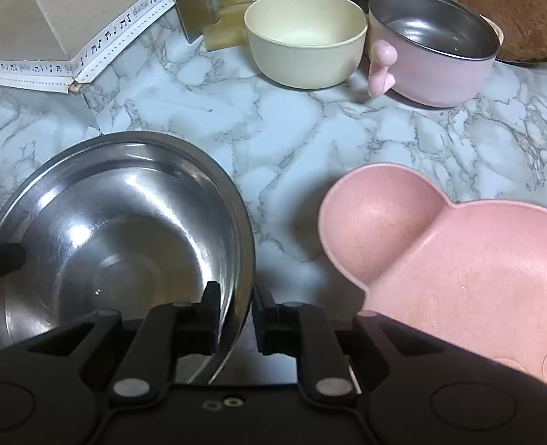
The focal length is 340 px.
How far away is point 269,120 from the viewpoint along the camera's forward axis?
28.2 cm

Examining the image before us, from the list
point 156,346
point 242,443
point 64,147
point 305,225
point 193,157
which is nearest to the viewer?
point 242,443

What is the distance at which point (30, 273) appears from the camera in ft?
0.562

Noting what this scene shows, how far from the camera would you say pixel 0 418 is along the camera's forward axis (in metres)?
0.036

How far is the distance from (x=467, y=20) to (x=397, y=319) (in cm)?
28.9

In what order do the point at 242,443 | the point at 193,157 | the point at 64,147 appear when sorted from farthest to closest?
the point at 64,147 → the point at 193,157 → the point at 242,443

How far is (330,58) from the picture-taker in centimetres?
25.3

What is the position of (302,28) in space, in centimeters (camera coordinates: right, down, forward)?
(3.5, -20.1, 31.7)

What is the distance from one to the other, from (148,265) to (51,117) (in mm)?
243

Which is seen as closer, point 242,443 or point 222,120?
point 242,443

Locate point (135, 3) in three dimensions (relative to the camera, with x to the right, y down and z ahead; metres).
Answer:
(-0.134, -0.220, 0.274)

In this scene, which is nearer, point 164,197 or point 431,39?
point 164,197

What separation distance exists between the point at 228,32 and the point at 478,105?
278mm

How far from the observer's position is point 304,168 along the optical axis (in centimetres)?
25.7

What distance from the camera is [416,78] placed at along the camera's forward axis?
245 mm

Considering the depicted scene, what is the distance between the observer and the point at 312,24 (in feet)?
1.031

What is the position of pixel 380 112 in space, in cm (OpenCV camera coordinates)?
(9.6, -9.5, 28.2)

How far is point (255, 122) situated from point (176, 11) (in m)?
0.175

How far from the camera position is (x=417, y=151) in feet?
0.856

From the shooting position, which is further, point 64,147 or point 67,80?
point 64,147

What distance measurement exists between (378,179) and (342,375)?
0.455ft

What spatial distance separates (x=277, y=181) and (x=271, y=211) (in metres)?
0.025

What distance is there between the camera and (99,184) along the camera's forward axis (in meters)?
0.189
